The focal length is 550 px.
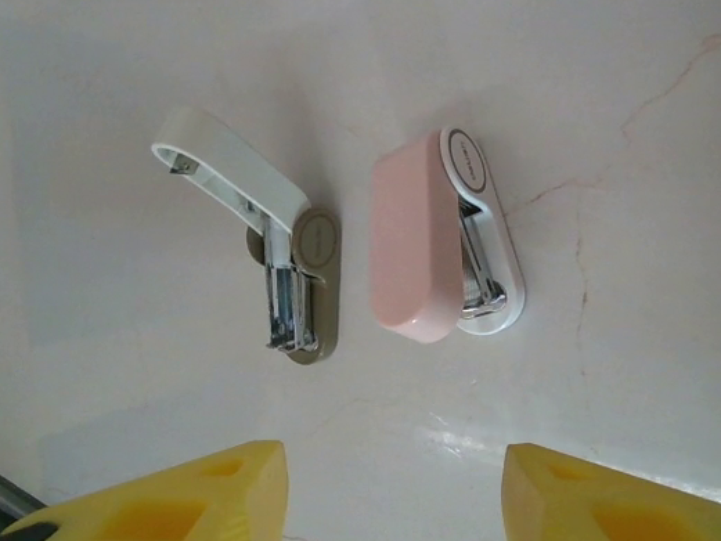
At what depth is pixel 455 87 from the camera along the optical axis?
18.1 centimetres

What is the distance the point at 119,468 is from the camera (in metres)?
0.352

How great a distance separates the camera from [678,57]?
5.52 inches

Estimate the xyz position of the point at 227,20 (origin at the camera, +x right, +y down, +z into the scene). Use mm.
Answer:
(-60, -113, 247)

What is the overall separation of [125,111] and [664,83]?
0.270 m

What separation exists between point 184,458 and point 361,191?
0.192 meters

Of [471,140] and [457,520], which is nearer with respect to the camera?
[471,140]

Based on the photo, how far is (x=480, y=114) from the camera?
0.580ft

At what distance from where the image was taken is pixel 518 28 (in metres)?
0.166

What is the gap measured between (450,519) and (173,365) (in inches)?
6.84

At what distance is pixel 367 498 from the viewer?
8.84 inches

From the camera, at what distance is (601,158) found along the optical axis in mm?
155

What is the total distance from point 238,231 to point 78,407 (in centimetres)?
21.4

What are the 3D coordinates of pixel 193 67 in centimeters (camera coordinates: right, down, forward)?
(-8.0, -9.8, 26.5)

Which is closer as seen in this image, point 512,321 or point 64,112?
point 512,321

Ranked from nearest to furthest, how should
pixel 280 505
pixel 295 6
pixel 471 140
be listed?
pixel 280 505 → pixel 471 140 → pixel 295 6

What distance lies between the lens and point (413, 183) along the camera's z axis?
15.7 cm

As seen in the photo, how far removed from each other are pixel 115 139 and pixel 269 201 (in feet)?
0.566

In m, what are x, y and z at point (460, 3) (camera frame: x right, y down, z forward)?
(0.033, -0.088, 0.177)

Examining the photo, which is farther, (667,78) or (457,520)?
(457,520)

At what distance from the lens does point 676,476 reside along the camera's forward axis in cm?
15.0

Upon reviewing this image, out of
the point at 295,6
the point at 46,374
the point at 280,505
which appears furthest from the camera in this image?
the point at 46,374

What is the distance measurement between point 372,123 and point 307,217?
0.043 metres
